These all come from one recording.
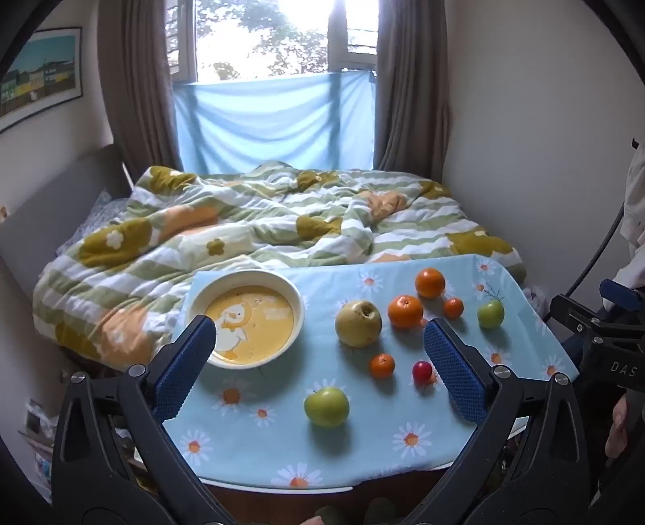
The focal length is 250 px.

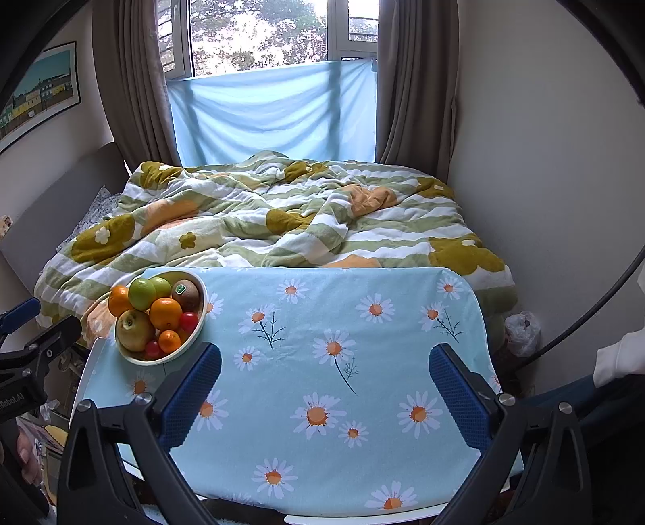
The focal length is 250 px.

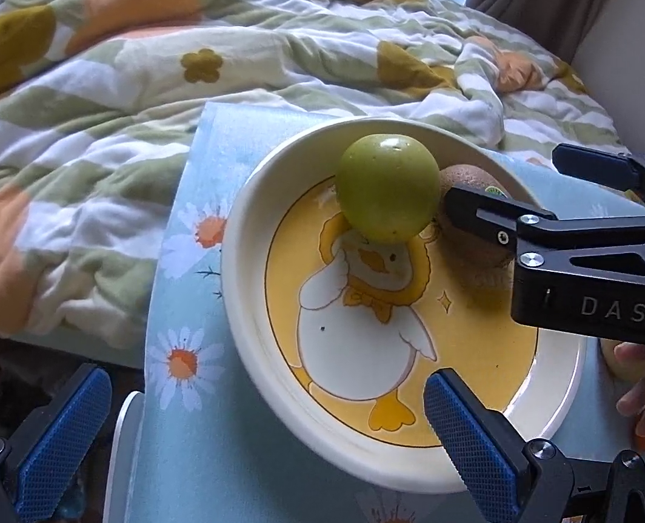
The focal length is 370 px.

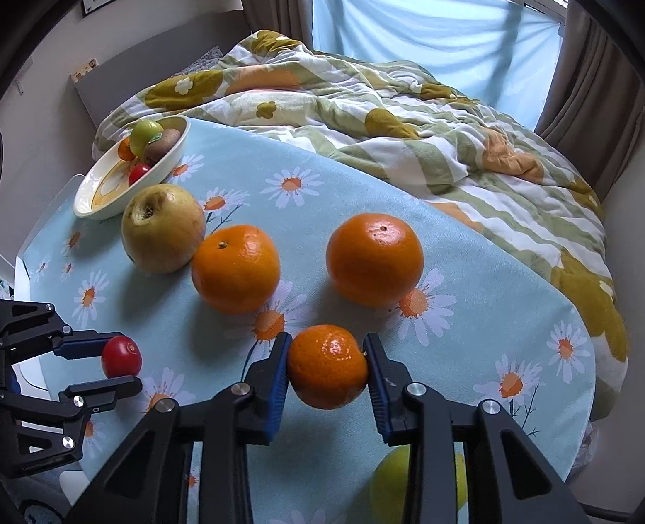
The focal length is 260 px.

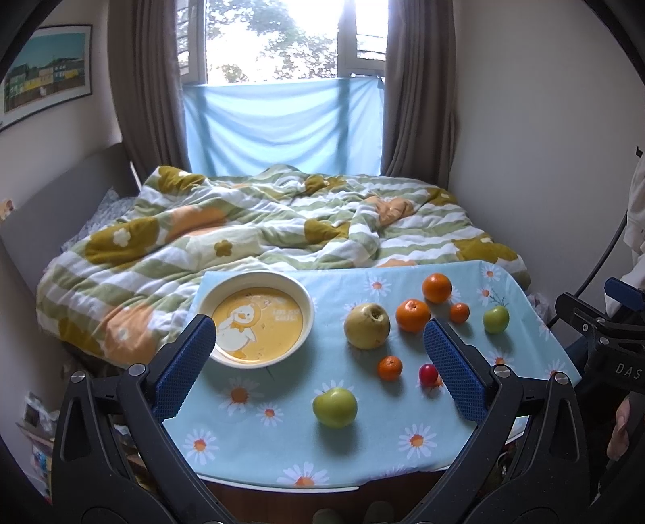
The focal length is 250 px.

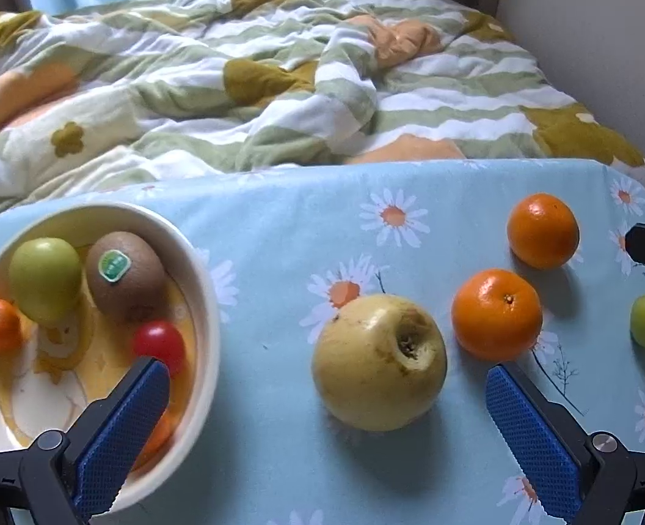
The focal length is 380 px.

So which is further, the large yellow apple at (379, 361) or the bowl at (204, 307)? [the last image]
The bowl lies farther out.

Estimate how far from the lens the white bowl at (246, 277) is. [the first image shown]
Its depth is about 44.8 centimetres.

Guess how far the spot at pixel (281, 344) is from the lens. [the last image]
Close to 22.4 centimetres.

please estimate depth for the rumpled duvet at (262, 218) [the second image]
82.1 centimetres, roughly.

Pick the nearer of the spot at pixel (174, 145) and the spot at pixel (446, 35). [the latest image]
I'd say the spot at pixel (174, 145).

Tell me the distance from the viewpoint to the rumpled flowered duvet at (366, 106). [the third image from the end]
It's roughly 57.4 centimetres from the lens.

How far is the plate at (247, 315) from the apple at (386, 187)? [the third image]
Estimated: 8.5 centimetres.

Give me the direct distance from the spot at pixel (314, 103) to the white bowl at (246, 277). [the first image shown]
Approximately 133.6 centimetres.

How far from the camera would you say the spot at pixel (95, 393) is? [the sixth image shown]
19.1 centimetres or so.

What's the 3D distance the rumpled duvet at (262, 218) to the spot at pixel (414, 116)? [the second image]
It's about 103.3 centimetres.

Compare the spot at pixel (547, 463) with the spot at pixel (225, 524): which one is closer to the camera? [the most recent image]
Looks like the spot at pixel (547, 463).

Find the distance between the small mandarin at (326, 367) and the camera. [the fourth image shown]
9.1 centimetres from the camera.

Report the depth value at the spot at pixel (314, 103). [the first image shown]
137.7 centimetres, roughly.

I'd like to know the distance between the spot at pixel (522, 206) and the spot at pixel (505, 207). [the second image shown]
Roughly 11.3 centimetres in a straight line.

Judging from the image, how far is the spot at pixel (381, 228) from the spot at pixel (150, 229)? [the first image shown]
I'd say 91.2 centimetres.

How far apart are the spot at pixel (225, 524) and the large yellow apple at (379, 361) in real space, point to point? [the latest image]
Somewhere around 12.9 centimetres.

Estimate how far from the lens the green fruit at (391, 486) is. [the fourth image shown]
Roughly 7.7 centimetres.

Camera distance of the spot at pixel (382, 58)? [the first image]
About 107.6 centimetres.

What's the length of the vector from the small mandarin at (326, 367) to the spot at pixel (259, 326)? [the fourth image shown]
Around 8.2 centimetres, point to point.

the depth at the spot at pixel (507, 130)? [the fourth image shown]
I'd say 62.8 centimetres.

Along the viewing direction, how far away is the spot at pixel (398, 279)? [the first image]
Estimated at 47.6 centimetres.

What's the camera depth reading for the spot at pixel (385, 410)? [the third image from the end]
7.0 centimetres or so.

